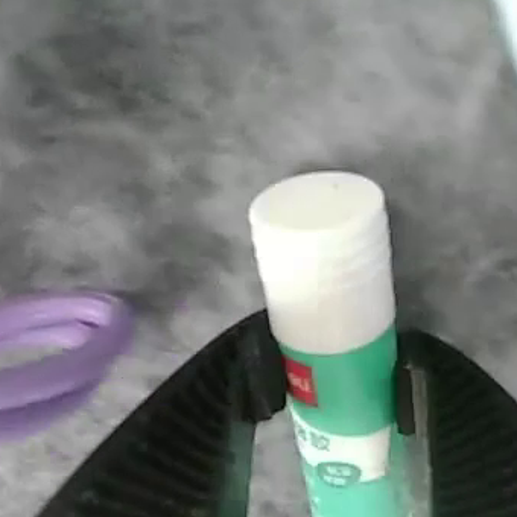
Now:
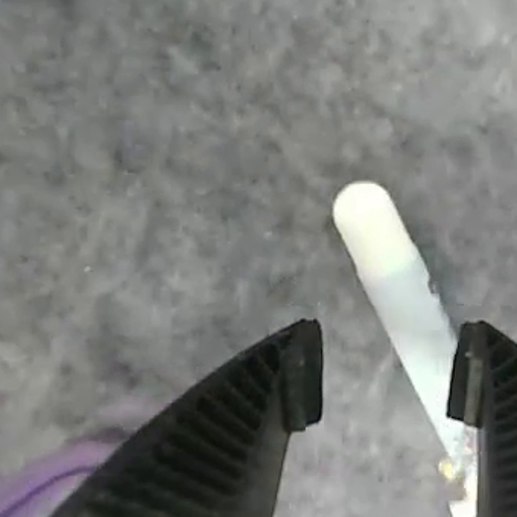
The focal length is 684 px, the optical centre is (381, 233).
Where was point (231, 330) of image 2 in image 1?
[274, 15]
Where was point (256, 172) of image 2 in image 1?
out of view
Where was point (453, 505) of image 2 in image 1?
out of view
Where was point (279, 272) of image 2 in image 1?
out of view
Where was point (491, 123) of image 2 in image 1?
out of view
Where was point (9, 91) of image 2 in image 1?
out of view
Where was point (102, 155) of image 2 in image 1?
out of view
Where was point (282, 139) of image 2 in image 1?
out of view
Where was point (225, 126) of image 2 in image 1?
out of view
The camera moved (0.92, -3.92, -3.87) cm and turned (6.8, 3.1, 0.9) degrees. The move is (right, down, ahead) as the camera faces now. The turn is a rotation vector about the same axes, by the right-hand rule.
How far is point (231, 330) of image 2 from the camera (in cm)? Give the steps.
In image 1: (274, 15)
Lens distortion: small
Without the rotation = (274, 15) rotated by (-6.8, -3.1, -0.9) degrees = (237, 102)
Parallax in y = 102 - 330 = -228 px
Pixels from centre = 102 - 233 = -131 px
Depth = (focal length · move down - pixels from centre · move ahead) / parallax = (684 · (-3.92) - (-131) · (-3.87)) / (-228) = (-2681.28 - 506.97) / (-228) = -3188.25 / (-228) = 14.0 cm
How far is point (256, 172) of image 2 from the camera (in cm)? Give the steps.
In image 1: out of view, so can't triangulate
Depth ≈ 12.8 cm
